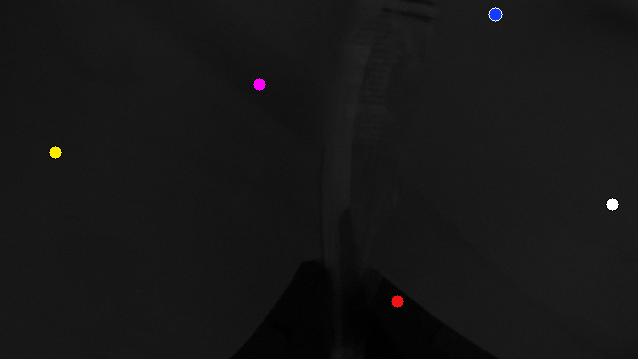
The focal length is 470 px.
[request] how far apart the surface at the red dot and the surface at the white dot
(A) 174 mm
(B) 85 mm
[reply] B
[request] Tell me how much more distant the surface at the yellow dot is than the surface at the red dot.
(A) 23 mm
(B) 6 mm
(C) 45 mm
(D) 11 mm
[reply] A
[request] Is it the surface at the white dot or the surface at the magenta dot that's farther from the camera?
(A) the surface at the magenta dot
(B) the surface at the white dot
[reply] B
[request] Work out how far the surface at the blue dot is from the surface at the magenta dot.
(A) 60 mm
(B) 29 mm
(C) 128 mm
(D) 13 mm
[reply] A
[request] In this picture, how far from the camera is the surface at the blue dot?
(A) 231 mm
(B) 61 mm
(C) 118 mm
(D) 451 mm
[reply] C
